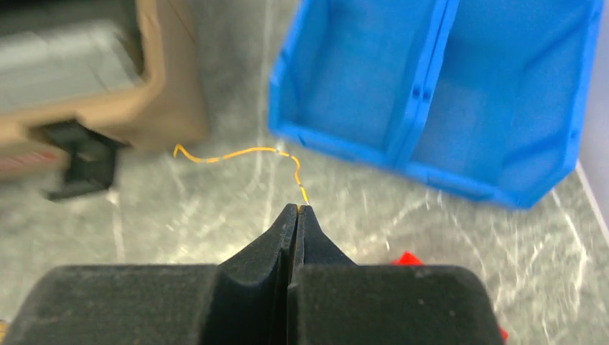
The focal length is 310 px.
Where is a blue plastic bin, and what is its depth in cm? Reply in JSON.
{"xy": [354, 75], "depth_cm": 43.5}
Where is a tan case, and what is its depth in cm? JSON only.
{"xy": [121, 111], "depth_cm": 25.3}
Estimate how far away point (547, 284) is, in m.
0.369
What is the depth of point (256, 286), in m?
0.044
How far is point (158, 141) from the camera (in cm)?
37.5
